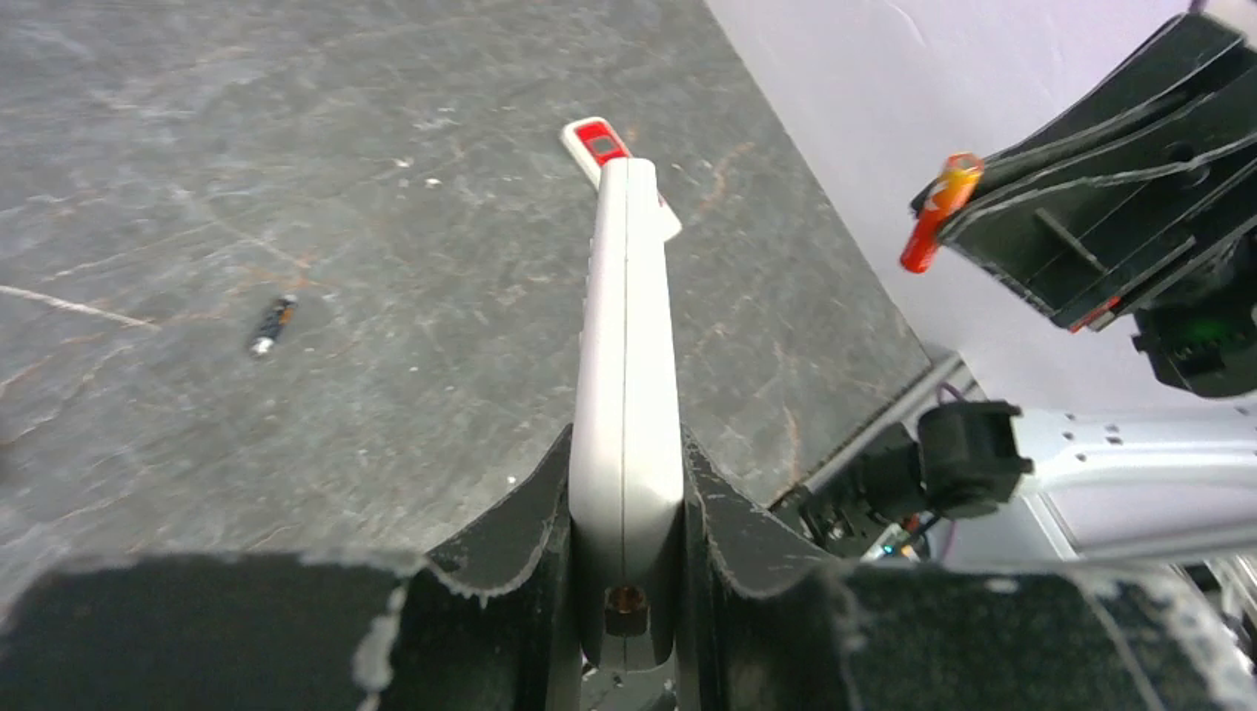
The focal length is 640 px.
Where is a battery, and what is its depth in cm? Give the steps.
Position in the image: (280, 310)
Edge pixels: (256, 356), (289, 295)
Size in pixels = sqrt((289 - 256)^2 + (356 - 295)^2) = 69 px
Actual size: about 4.2 cm
Depth = focal length * actual size / size in pixels = 640 * 4.2 / 69 = 39.0 cm
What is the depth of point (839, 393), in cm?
65.6
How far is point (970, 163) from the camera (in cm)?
19.2
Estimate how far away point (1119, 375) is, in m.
0.707
